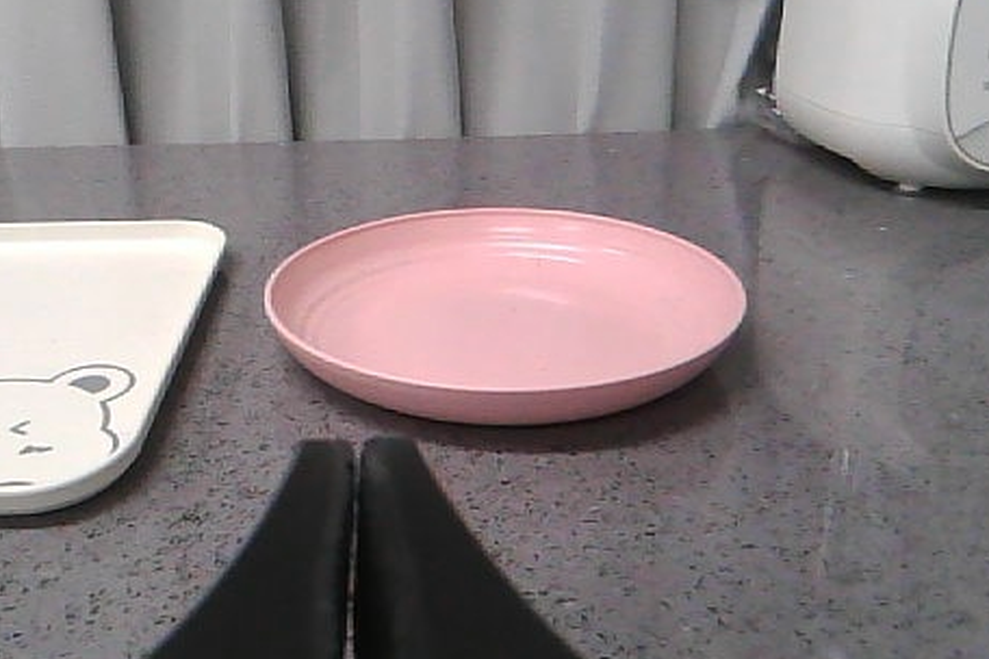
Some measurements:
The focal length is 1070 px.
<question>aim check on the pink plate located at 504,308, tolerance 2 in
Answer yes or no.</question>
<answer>no</answer>
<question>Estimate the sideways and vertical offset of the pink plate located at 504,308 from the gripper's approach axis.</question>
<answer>It's 6.9 cm to the right and 12.8 cm down.</answer>
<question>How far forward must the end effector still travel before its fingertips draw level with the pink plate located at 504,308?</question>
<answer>Around 34.2 cm to go.</answer>
